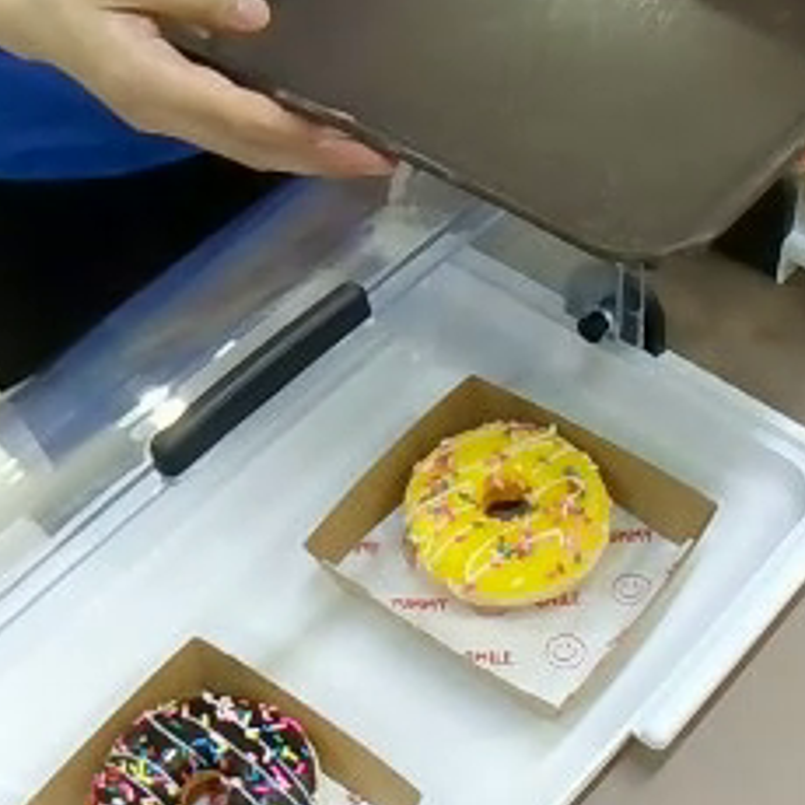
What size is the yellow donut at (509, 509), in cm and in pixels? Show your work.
True size ≈ 9.2 cm
Edges: (407, 516), (610, 516)
Size in the image = 610 − 407 = 203 px
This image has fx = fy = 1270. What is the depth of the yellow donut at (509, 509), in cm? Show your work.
Depth = focal length × true size ÷ size in the image = 1270 × 9.2 ÷ 203 = 57.6 cm
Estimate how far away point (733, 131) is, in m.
0.441
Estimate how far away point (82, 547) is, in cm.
61.7
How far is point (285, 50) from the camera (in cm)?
50.5
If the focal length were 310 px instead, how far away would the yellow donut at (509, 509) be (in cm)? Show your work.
Depth = focal length × true size ÷ size in the image = 310 × 9.2 ÷ 203 = 14.0 cm
